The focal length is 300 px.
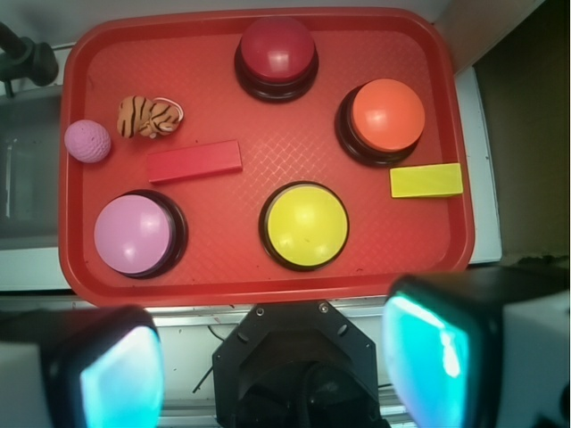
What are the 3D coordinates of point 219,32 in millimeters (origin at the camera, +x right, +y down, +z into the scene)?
(-54, -195, 300)

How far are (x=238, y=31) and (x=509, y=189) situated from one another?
322mm

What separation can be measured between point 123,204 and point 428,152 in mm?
297

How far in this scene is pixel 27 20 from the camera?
260 mm

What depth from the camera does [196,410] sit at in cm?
27.3

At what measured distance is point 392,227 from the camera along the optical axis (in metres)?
0.286

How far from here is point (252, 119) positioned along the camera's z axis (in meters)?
0.295

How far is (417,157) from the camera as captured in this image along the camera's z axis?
0.292 metres

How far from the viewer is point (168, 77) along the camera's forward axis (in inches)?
11.75

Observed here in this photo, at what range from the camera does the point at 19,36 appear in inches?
10.85

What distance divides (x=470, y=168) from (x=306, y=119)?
18.0 centimetres

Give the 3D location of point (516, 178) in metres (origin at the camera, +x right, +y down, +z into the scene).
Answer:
(0.240, -0.039, 0.271)

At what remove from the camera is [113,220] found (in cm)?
25.1

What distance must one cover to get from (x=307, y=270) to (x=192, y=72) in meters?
0.232

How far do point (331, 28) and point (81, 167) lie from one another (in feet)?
0.975

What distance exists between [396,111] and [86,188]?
308 millimetres

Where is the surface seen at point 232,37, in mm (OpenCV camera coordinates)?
(-41, -191, 302)

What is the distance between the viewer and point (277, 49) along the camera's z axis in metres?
0.267
